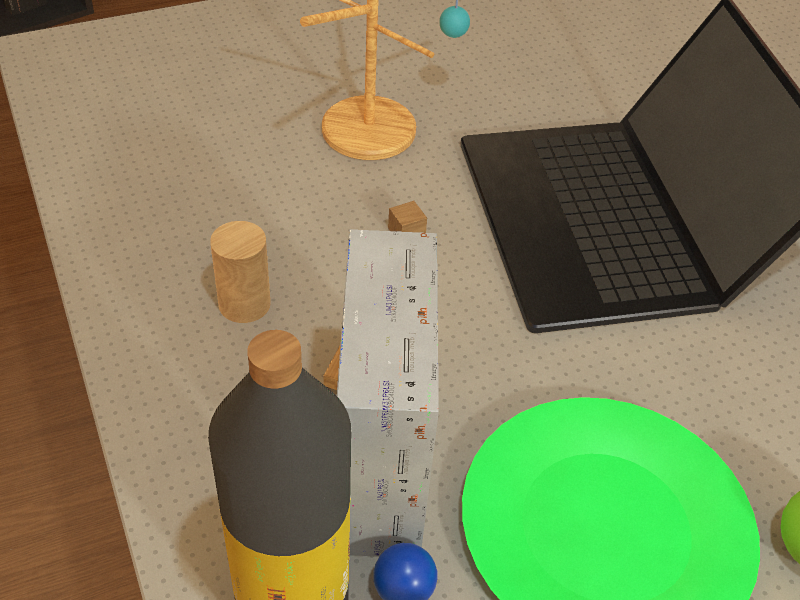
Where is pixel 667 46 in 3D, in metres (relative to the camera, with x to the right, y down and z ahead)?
(0.360, -0.341, 1.348)

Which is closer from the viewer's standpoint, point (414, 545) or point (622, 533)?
point (414, 545)

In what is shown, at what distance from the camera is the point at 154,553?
81.4cm

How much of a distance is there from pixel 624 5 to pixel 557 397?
0.713m

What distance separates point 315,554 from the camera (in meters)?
0.659

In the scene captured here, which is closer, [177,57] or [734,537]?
[734,537]

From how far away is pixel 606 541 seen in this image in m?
0.836

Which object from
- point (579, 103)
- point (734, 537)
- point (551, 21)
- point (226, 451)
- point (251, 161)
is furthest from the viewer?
point (551, 21)

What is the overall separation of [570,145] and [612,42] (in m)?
0.254

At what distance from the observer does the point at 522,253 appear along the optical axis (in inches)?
41.37

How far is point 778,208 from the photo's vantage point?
977mm

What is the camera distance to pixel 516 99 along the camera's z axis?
1.252 m

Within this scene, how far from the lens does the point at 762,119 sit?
101.9cm

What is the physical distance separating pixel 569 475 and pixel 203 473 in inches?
12.54

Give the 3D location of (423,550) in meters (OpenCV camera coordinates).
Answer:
(0.018, 0.195, 0.781)

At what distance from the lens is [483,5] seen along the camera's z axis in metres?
1.396

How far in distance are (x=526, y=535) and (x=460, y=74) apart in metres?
0.660
